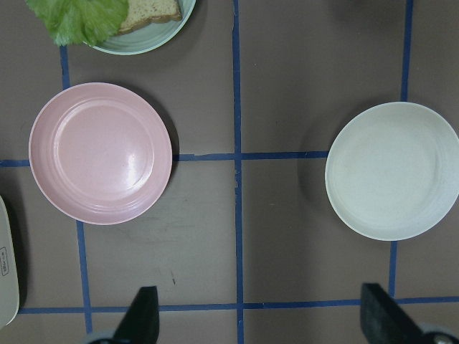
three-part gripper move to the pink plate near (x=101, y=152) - left 0.205 m, up 0.051 m, forward 0.332 m
